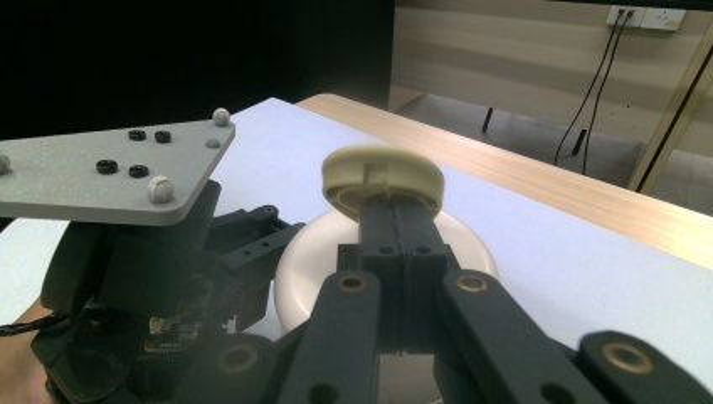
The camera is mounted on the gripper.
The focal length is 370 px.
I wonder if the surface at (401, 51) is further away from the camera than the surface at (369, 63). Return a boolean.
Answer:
True
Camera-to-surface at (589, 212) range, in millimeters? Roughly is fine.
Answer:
About 343 mm.
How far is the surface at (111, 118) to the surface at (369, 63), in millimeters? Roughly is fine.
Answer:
approx 745 mm
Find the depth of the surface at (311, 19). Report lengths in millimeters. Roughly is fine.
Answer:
Depth: 917 mm.
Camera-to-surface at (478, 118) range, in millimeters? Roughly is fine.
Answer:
Looks like 1743 mm.
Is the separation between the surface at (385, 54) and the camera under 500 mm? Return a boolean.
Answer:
False
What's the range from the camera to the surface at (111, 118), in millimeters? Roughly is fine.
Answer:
Maybe 672 mm.
